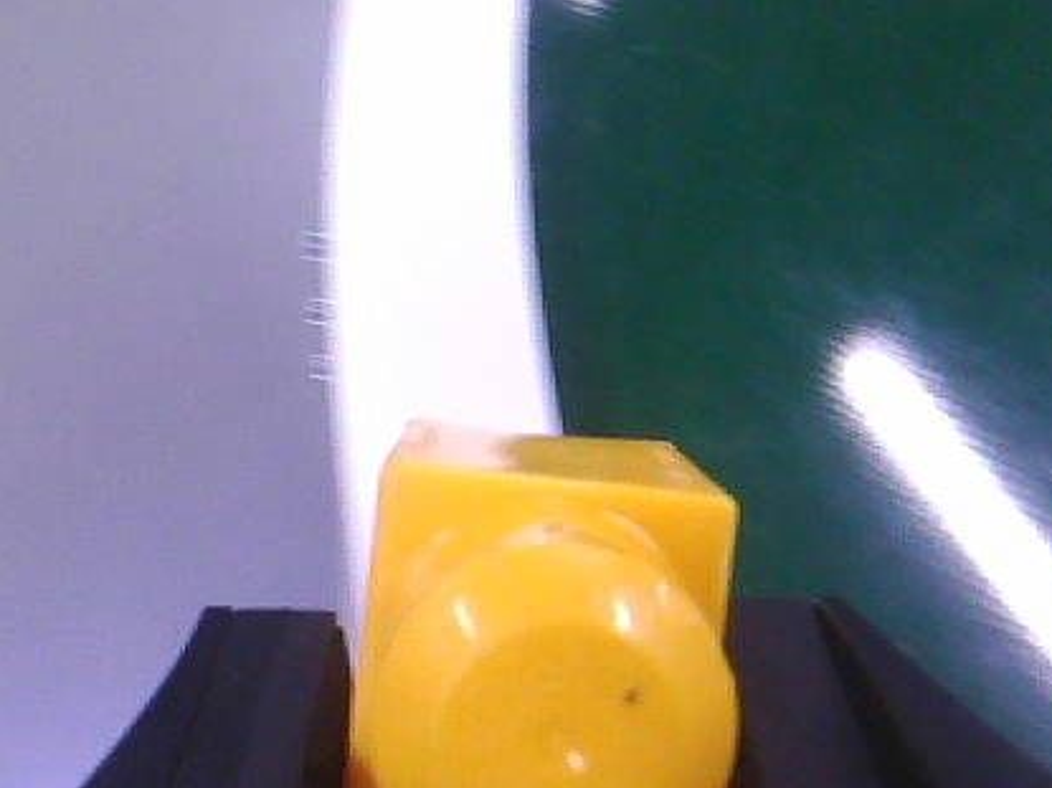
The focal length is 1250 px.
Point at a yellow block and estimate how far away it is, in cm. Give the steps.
Position in the image: (548, 692)
Edge pixels: (355, 710), (733, 752)
Span in pixels = √((733 − 355)² + (752 − 710)²) = 380 px
Actual span ≈ 3.1 cm
Distance = focal length × actual span ÷ span in pixels = 1250 × 3.1 ÷ 380 = 10.2 cm
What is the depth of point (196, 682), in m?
0.103
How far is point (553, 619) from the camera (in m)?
0.097
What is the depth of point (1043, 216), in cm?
47.8
